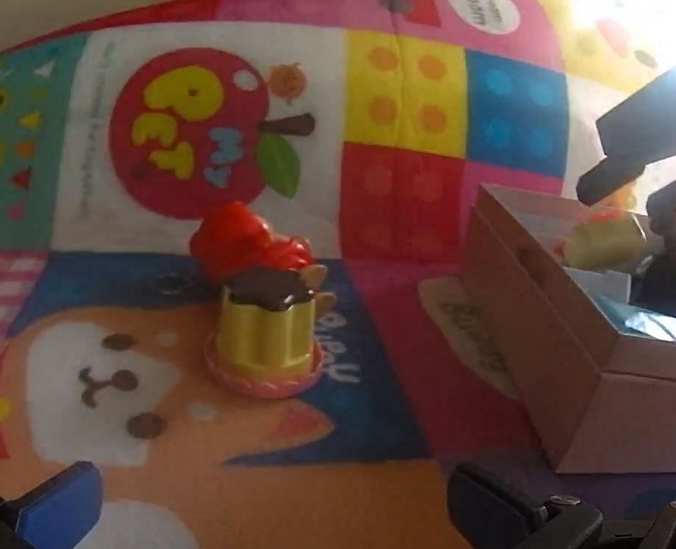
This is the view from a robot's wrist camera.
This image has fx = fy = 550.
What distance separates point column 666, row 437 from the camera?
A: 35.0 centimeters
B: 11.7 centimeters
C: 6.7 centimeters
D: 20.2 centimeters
D
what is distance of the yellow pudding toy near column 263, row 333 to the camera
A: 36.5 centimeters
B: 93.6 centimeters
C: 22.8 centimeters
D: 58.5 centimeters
C
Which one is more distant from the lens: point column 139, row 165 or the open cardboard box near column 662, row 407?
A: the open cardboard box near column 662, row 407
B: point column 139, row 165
B
